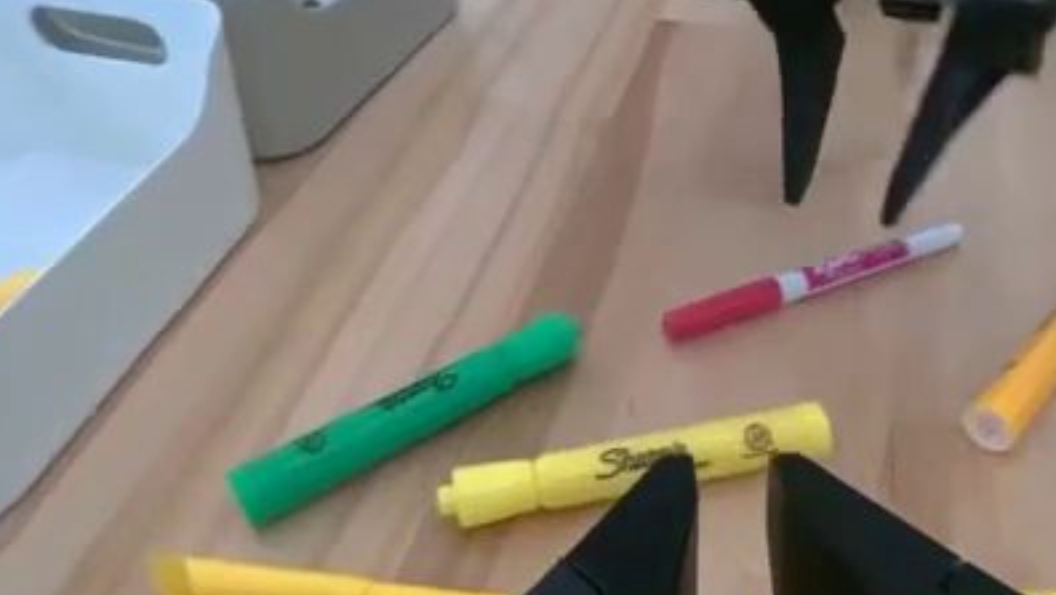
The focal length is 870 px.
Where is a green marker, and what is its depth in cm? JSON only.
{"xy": [340, 449], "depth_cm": 26.2}
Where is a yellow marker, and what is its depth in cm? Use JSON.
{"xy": [500, 489], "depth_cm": 25.6}
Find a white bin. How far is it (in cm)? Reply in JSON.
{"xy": [6, 153], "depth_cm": 36.1}
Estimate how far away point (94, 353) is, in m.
0.275
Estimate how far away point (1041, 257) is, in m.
0.356
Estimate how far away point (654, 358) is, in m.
0.309
